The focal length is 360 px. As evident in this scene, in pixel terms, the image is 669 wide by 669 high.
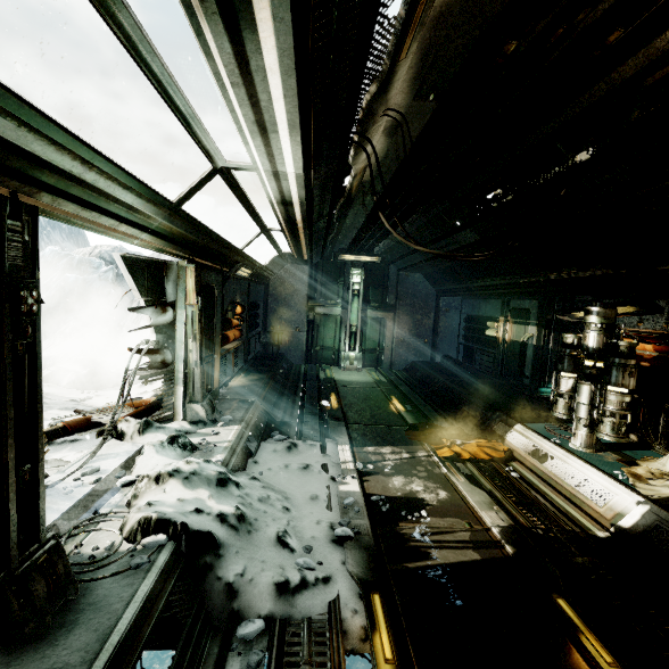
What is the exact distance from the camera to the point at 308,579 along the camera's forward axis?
3.35m

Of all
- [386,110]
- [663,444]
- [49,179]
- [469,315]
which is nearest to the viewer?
[49,179]

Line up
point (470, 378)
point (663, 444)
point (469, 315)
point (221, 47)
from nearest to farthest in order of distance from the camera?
1. point (221, 47)
2. point (663, 444)
3. point (470, 378)
4. point (469, 315)

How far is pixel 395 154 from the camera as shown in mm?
5534

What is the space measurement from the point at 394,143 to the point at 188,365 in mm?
4648

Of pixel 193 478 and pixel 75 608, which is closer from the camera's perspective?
pixel 75 608

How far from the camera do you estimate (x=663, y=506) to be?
4.46 metres

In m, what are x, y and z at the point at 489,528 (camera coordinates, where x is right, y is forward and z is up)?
(1.92, 4.53, -2.39)

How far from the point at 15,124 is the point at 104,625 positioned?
10.1ft

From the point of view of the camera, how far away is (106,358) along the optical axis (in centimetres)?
1230

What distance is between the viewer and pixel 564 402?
663 centimetres

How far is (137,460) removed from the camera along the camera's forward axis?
467cm

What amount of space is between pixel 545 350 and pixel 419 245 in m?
8.01

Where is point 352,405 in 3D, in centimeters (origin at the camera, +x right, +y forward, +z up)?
(46, 950, -185)

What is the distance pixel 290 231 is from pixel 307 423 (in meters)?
4.08

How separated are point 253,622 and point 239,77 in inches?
157

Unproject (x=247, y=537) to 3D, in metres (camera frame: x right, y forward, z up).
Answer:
(-0.86, 3.59, -2.00)

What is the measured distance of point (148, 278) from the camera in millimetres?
5731

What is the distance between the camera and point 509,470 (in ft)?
20.5

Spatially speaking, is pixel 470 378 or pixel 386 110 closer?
pixel 386 110

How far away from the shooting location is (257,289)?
42.4 feet

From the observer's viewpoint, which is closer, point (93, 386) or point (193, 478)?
point (193, 478)

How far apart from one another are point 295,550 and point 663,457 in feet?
19.0
